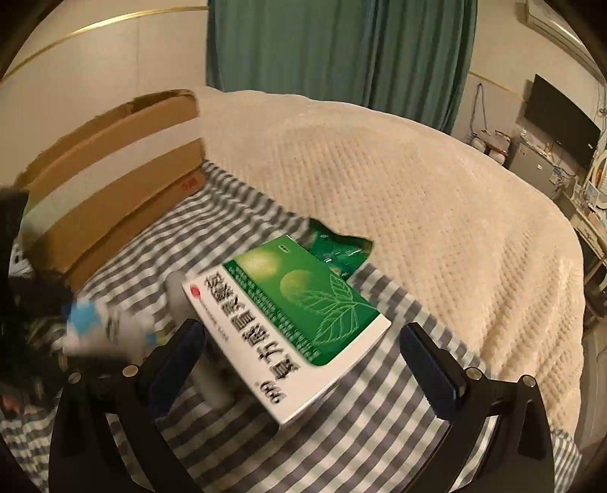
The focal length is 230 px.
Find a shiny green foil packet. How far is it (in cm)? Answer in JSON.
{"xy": [338, 248], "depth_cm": 20.1}
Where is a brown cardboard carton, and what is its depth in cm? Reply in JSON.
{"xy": [114, 190], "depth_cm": 18.5}
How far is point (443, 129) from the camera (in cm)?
154.0
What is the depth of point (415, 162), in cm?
27.7
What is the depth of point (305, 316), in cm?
11.5
